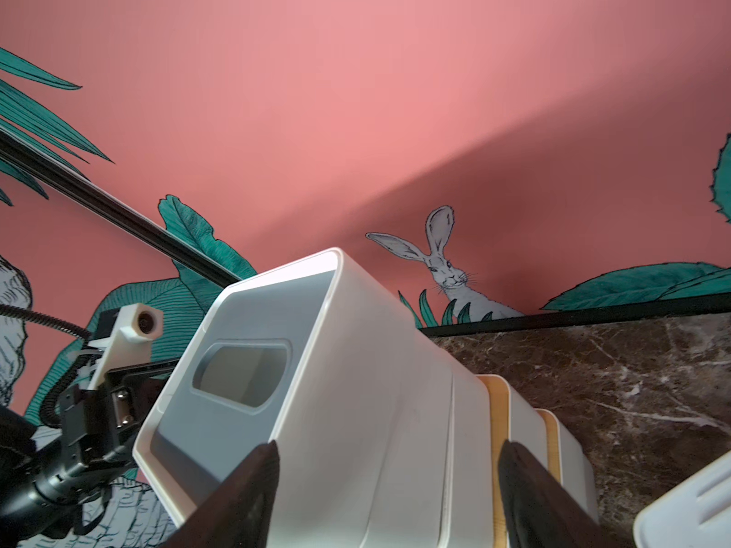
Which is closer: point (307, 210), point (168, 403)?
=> Point (168, 403)
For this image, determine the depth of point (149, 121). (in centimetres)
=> ~48.8 cm
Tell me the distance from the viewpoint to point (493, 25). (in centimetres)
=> ~25.4 cm
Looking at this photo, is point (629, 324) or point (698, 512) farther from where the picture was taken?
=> Point (629, 324)
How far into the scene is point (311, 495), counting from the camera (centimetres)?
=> ~11.6 cm
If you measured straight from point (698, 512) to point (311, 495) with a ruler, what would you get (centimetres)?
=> ~37.3 cm
